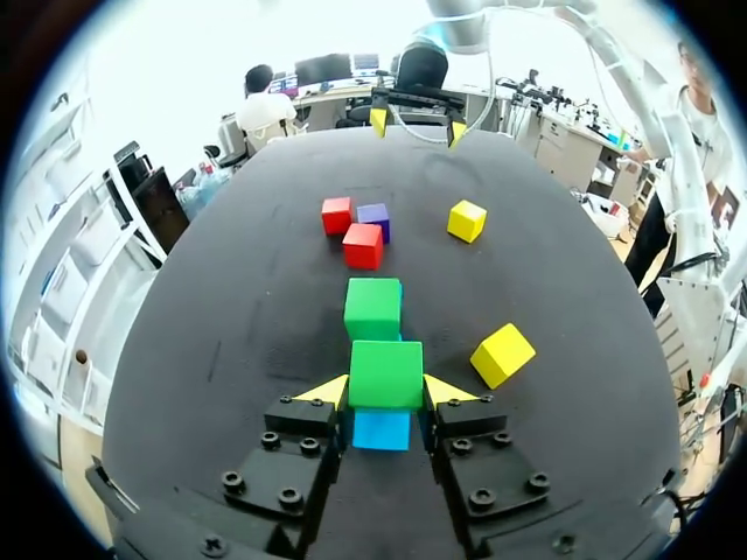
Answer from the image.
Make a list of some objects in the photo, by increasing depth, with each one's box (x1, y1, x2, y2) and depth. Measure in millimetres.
1. blue cube: [352, 408, 411, 452], 117 mm
2. yellow cube: [470, 323, 536, 390], 141 mm
3. red cube: [343, 223, 384, 271], 213 mm
4. yellow cube: [447, 201, 487, 243], 235 mm
5. purple cube: [357, 203, 390, 244], 238 mm
6. red cube: [321, 197, 352, 236], 249 mm

